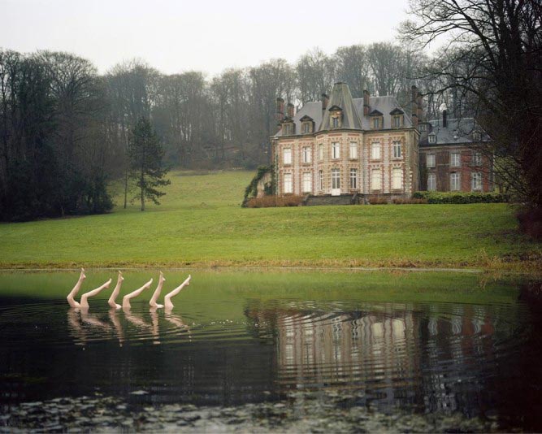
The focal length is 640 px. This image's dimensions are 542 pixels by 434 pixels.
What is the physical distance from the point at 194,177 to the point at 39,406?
73567 millimetres

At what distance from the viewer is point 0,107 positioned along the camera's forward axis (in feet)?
189

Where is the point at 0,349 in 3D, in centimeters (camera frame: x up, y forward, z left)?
(-217, 1048, 445)

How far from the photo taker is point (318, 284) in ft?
66.6

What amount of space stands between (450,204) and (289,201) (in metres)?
13.4

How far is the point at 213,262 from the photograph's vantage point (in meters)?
29.1

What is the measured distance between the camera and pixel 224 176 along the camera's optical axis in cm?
7938

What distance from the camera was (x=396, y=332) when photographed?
1154 centimetres

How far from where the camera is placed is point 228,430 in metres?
6.04

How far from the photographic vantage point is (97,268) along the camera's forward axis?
95.0ft

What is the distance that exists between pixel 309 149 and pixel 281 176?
3.72m

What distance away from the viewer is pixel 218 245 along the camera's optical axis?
1414 inches

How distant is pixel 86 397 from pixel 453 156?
2423 inches

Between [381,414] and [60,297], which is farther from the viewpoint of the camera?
[60,297]

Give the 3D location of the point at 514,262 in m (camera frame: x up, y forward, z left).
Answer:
(-1.78, 25.20, -9.64)

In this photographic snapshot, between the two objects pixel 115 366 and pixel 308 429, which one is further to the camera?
pixel 115 366

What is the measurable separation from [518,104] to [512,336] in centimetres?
1551

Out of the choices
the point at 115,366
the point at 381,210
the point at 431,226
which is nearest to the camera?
the point at 115,366

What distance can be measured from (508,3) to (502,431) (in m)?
23.0

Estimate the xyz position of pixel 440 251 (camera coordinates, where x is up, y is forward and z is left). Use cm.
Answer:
(-160, 2953, -787)

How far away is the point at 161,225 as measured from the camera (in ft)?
150

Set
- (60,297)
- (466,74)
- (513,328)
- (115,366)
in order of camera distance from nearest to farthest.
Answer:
(115,366) → (513,328) → (60,297) → (466,74)
